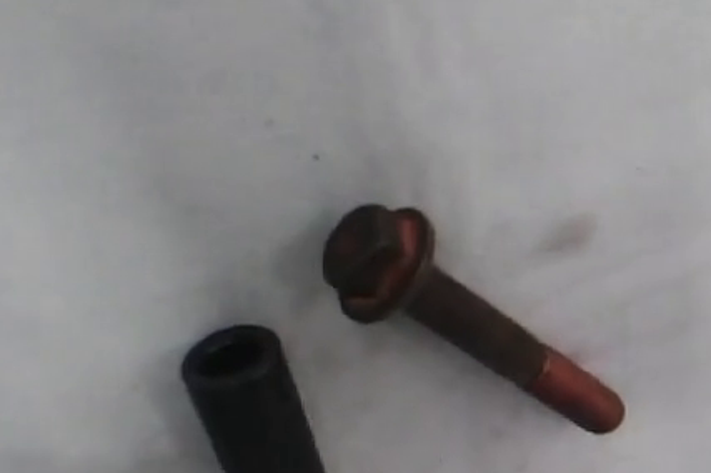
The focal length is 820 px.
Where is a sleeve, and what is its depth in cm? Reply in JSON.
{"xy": [253, 423], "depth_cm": 13.9}
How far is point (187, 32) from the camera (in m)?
0.122
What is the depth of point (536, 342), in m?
0.152
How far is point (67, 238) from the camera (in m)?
0.134
